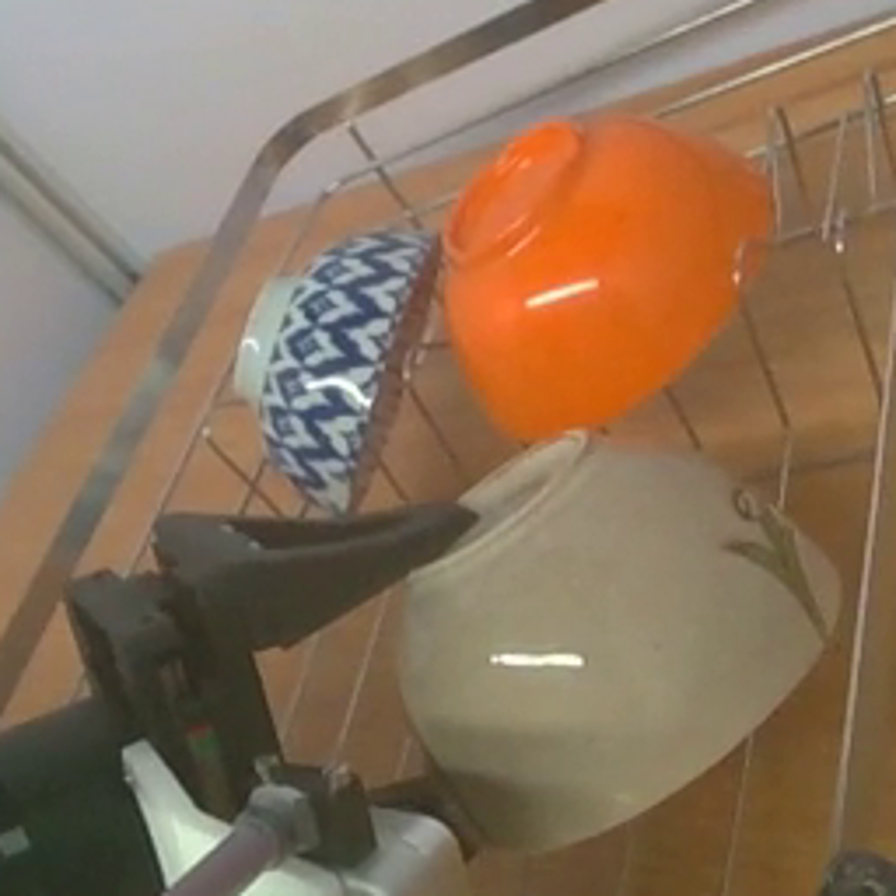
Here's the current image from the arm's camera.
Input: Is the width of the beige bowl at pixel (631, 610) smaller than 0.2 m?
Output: Yes.
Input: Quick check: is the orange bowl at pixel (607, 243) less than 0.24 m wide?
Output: Yes.
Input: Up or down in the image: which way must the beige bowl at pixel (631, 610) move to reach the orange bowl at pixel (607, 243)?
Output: Up.
